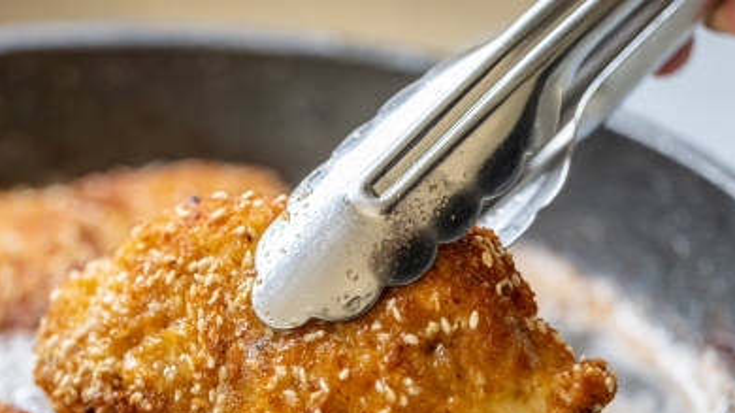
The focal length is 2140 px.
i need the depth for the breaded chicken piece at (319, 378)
466 mm

